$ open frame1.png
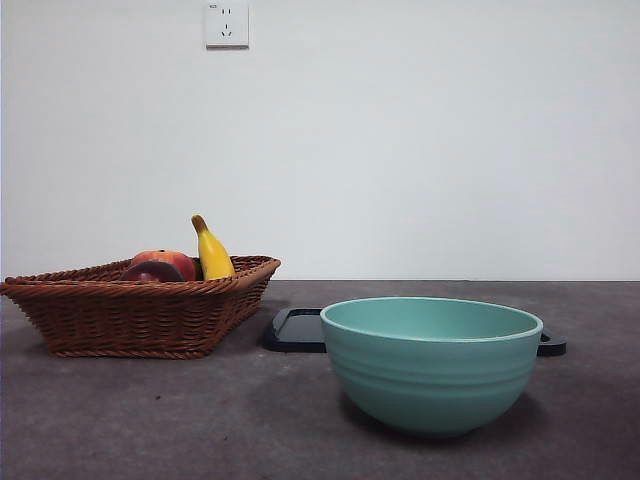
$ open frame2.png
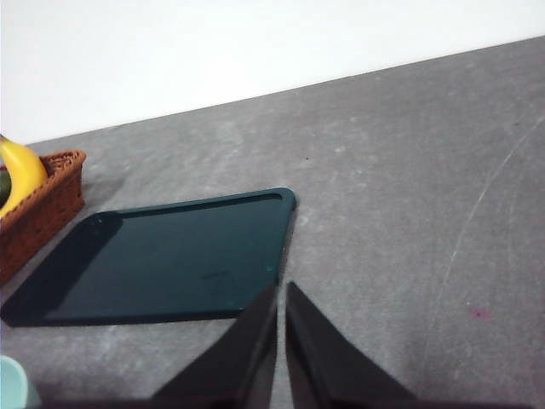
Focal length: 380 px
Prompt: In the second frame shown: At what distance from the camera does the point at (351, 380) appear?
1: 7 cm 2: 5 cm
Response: 1

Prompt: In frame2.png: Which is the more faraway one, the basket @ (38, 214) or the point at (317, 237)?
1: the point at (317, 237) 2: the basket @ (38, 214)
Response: 2

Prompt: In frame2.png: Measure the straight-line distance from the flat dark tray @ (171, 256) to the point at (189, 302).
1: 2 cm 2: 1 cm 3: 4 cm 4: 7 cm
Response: 4

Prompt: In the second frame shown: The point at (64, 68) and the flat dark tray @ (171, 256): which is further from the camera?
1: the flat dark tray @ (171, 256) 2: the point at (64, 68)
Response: 2

